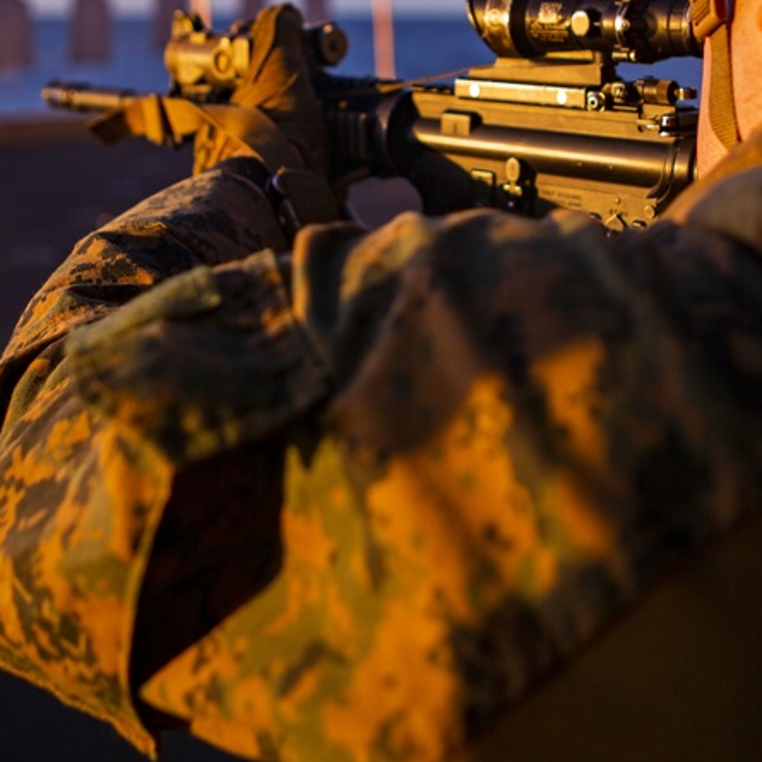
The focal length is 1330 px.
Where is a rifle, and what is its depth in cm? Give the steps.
Position in the image: (476, 110)
Opposite edges: (45, 100), (692, 95)
Span in pixels = sqrt((692 - 45)^2 + (100 - 95)^2) = 647 px
True span: about 43.7 cm
Distance = focal length * true span / span in pixels = 1330 * 43.7 / 647 = 89.8 cm
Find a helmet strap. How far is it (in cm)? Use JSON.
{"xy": [716, 57], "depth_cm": 61.9}
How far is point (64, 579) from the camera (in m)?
0.475
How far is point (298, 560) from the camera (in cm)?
45.4
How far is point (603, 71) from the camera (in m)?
0.853
